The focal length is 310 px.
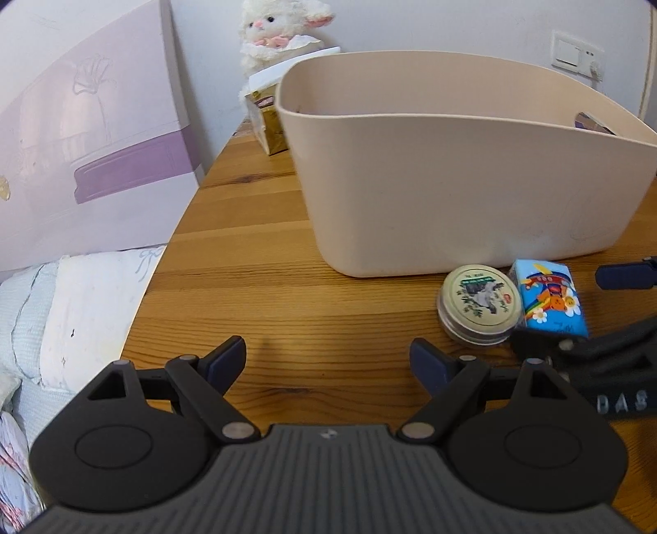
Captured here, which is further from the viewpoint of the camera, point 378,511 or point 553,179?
point 553,179

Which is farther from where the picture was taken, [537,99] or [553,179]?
[537,99]

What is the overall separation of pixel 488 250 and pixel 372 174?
0.094m

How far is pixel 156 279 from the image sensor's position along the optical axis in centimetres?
23.7

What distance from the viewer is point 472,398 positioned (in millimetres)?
75

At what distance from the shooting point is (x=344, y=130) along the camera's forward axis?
11.6cm

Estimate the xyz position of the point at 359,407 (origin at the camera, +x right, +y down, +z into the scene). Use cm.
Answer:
(1.6, 7.4, 15.1)

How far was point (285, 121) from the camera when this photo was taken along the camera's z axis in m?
0.129

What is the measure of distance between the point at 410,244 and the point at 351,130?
0.079 meters

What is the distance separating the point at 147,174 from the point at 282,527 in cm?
68.1

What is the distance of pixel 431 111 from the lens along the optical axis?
281 mm

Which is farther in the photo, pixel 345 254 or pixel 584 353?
pixel 345 254

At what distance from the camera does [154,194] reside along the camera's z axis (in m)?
0.578

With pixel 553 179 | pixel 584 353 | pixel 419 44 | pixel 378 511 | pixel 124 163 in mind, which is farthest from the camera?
pixel 124 163

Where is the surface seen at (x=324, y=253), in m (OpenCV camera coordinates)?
(-0.003, -0.010, 0.195)

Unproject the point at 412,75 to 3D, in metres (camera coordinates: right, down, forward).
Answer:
(0.083, -0.195, 0.255)

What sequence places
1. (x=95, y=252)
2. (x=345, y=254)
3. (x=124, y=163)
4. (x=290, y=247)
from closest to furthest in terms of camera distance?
(x=345, y=254) → (x=290, y=247) → (x=124, y=163) → (x=95, y=252)

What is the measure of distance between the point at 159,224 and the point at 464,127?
693 millimetres

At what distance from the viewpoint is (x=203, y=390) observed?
0.076 metres

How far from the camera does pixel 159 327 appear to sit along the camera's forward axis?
201 millimetres

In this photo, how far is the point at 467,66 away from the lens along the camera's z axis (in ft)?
0.797

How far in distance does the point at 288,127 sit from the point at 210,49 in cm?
53.6

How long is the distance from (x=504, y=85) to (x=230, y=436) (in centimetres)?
37.4
